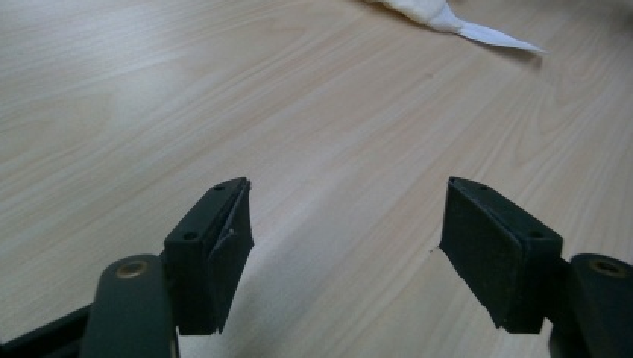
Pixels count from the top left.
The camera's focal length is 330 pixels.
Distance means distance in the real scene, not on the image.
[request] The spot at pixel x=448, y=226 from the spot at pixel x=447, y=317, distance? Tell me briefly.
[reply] Close to 0.065 m.
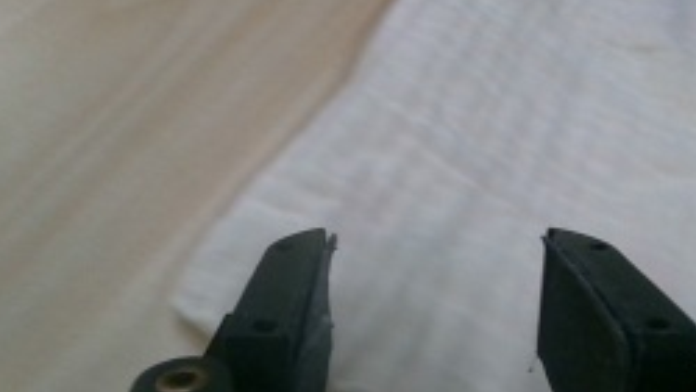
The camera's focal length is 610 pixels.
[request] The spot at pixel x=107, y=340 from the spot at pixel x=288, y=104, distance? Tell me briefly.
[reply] Close to 0.076 m.
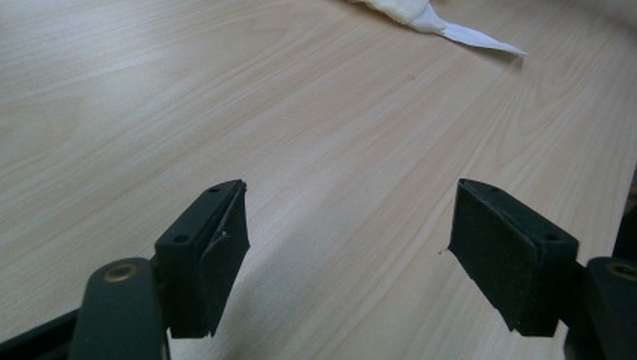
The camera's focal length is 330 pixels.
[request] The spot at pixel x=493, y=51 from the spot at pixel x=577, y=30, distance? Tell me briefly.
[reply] Close to 0.129 m.
